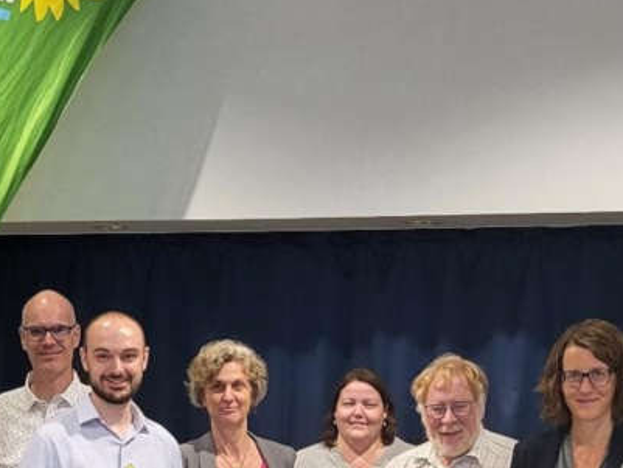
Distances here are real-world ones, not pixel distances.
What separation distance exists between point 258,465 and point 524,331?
1070 mm

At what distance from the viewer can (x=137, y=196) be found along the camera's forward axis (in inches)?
145

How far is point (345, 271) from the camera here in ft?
13.2

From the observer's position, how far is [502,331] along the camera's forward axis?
12.7 feet

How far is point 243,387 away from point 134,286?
1.06 metres

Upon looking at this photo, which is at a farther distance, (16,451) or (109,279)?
(109,279)

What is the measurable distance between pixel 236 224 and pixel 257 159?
256 millimetres

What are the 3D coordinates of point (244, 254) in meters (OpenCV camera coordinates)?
(-0.23, 0.07, 4.08)

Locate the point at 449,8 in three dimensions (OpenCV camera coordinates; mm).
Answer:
(397, -651, 3571)

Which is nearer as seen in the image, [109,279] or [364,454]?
[364,454]

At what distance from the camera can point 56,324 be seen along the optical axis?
334cm

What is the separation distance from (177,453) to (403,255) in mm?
1256

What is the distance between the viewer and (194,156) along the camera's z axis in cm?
366

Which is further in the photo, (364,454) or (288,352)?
(288,352)

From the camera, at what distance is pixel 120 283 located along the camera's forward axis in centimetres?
418

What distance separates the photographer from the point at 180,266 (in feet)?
13.6

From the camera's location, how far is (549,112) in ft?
11.5

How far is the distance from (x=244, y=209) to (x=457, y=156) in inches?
25.7

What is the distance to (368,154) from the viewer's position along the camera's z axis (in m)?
3.59

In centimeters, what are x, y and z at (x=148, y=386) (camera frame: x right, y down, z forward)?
(-57, 53, 411)

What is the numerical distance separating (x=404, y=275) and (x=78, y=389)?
1198mm
